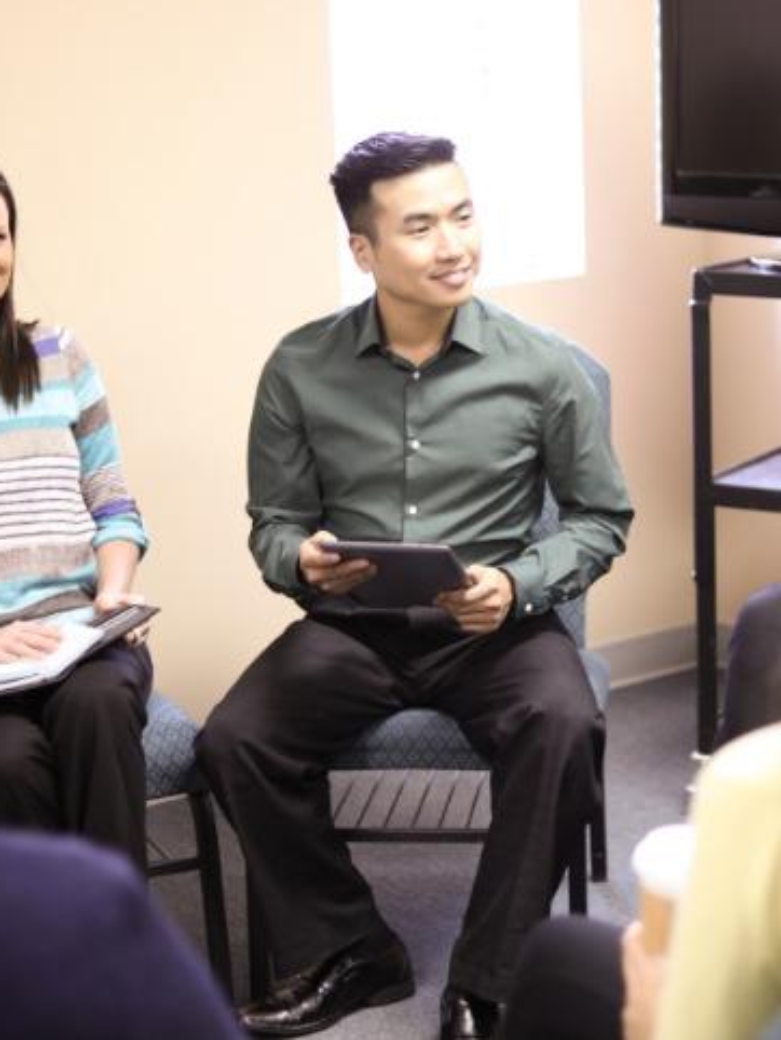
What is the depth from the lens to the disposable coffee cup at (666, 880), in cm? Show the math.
Opposite edges: (685, 822), (649, 953)
Physical size parallel to the image plane ≈ 11.3 cm
Size in the image = sqrt((685 - 649)^2 + (953 - 822)^2) = 136 px
Focal length ≈ 2030 px
Distance = focal length * physical size / size in the image = 2030 * 11.3 / 136 = 168.7 cm
